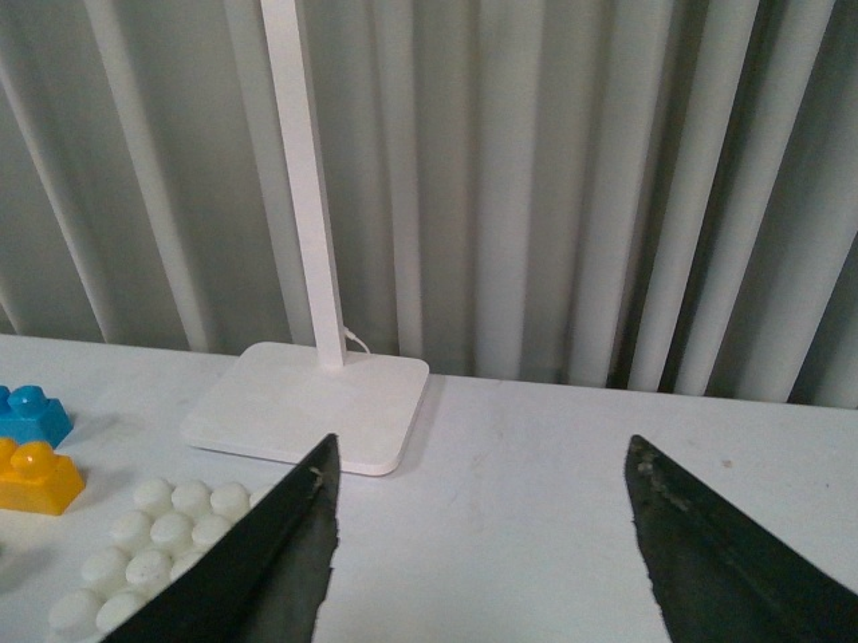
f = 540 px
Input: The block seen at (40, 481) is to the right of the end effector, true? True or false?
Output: false
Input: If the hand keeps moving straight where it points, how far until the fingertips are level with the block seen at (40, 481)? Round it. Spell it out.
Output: twenty-one centimetres
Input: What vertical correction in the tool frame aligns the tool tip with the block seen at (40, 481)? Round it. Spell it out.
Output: twenty-three centimetres down
